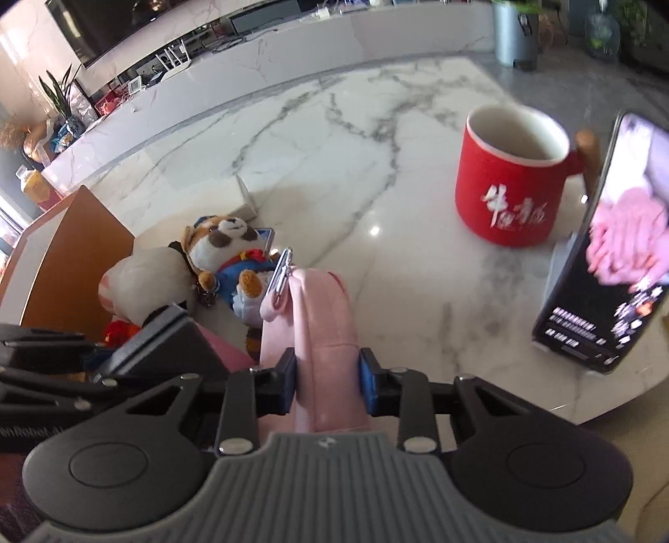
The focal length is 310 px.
Input: In terms of distance from the camera, does the surface at (75, 408) exceed the surface at (103, 318)?
Output: no
Input: In terms of distance from the camera, does the surface at (428, 62) exceed the surface at (223, 67)?
Output: no
Input: In terms of distance from the camera, does the surface at (166, 512) exceed the surface at (358, 20)?
Output: no
Input: From the camera, how far is the surface at (598, 288)? Answer in a sentence.
Output: The estimated depth of the surface at (598, 288) from the camera is 13.4 cm.
Input: The surface at (598, 288) and the surface at (166, 512): distance? Answer in a sentence.
Output: The distance of the surface at (598, 288) from the surface at (166, 512) is about 21.0 cm.
